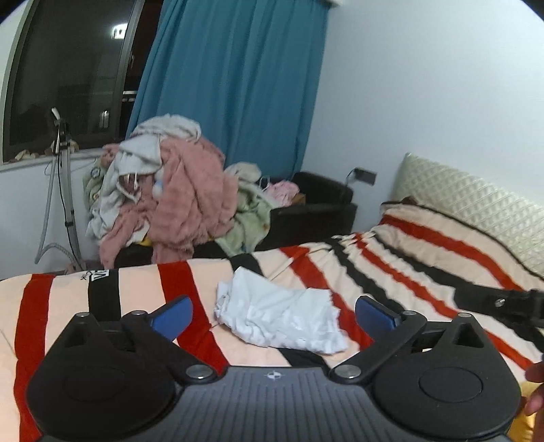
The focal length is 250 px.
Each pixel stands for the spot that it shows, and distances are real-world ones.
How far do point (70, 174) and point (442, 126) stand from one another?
2145mm

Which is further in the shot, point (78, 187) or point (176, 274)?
point (78, 187)

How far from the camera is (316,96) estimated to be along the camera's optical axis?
1834mm

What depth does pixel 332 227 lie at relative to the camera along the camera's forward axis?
1.568 meters

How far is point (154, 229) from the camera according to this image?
1040 mm

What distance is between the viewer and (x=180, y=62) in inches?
48.24

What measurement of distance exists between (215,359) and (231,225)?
0.909m

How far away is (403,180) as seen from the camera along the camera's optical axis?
4.218 ft

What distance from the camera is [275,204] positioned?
4.720 ft

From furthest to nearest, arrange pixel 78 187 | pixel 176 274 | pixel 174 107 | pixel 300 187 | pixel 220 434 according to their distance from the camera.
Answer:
pixel 300 187 → pixel 174 107 → pixel 78 187 → pixel 176 274 → pixel 220 434

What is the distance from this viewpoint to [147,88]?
1178 mm

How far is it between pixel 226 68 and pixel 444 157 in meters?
1.455

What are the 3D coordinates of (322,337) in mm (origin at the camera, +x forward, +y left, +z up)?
(564, -119, -236)

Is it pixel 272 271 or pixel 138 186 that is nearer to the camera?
pixel 272 271

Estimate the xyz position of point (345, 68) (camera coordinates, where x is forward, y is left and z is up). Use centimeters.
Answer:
(154.2, -54.9, 127.0)

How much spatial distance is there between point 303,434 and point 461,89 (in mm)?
1597

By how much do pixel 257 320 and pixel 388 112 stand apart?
148.5 cm

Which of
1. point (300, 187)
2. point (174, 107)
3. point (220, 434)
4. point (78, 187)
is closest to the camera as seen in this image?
point (220, 434)

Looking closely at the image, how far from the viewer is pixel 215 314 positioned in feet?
1.845

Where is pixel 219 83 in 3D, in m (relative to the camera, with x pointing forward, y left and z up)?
(1.443, 0.351, 1.024)

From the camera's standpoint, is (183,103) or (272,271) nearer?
(272,271)

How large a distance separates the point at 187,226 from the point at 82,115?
1.116 metres

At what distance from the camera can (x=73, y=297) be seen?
0.468 m
